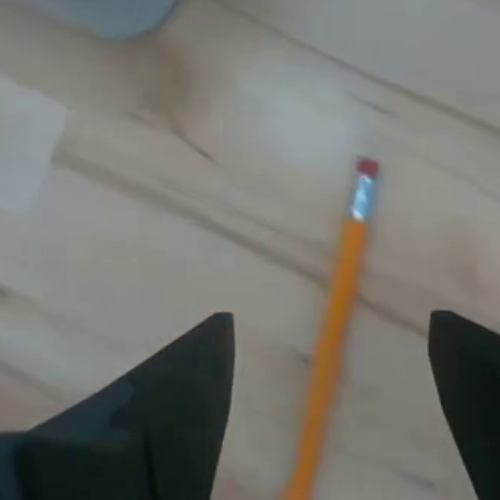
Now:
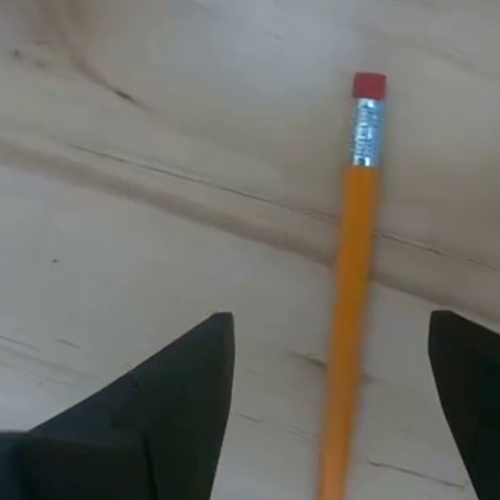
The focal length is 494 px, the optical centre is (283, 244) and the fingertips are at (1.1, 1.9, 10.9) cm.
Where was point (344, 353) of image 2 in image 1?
[327, 354]
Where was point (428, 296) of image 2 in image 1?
[394, 319]
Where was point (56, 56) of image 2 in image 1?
[159, 121]
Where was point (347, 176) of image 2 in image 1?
[346, 225]
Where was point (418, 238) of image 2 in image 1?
[391, 277]
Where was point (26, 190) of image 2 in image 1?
[119, 207]
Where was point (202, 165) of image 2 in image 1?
[246, 206]
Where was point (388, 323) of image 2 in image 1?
[363, 336]
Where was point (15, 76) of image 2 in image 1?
[130, 130]
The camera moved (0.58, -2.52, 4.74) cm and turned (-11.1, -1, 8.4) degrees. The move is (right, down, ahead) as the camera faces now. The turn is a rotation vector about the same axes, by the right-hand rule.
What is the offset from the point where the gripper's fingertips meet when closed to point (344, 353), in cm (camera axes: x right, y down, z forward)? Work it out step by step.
In image 1: (327, 354)
Lens distortion: small
With the camera's turn undone = (327, 354) rotated by (11.1, 1, -8.4) degrees = (343, 249)
Disparity in y = 249 − 353 = -104 px
Pixels from centre = 249 − 244 = 5 px
Depth = (focal length × move down − pixels from centre × move ahead) ÷ disparity = (494 × (-2.52) − 5 × 4.74) ÷ (-104) = (-1244.88 − 23.7) ÷ (-104) = -1268.58 ÷ (-104) = 12.2 cm
Right of the camera = (x − centre x) × depth ÷ focal length = (344 − 283) × 12.2 ÷ 494 = 1.5 cm
Down from the camera = (y − centre y) × depth ÷ focal length = (353 − 244) × 12.2 ÷ 494 = 2.7 cm
From the fingertips = (right, down, depth) − fingertips = (1.5, 2.7, 12.2) − (1.1, 1.9, 10.9) = (0.4, 0.8, 1.3) cm
Would the fingertips close on that exact spot? maybe
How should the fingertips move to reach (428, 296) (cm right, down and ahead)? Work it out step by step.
In image 1: (394, 319)
Lens distortion: small
With the camera's turn undone = (394, 319) rotated by (11.1, 1, -8.4) degrees = (405, 206)
Disparity in y = 206 − 296 = -90 px
Pixels from centre = 206 − 244 = -38 px
Depth = (focal length × move down − pixels from centre × move ahead) ÷ disparity = (494 × (-2.52) − (-38) × 4.74) ÷ (-90) = (-1244.88 − (-180.12)) ÷ (-90) = -1064.76 ÷ (-90) = 11.8 cm
Right of the camera = (x − centre x) × depth ÷ focal length = (428 − 283) × 11.8 ÷ 494 = 3.5 cm
Down from the camera = (y − centre y) × depth ÷ focal length = (296 − 244) × 11.8 ÷ 494 = 1.2 cm
From the fingertips = (right, down, depth) − fingertips = (3.5, 1.2, 11.8) − (1.1, 1.9, 10.9) = (2.4, -0.7, 0.9) cm
Would the fingertips close on that exact spot? maybe
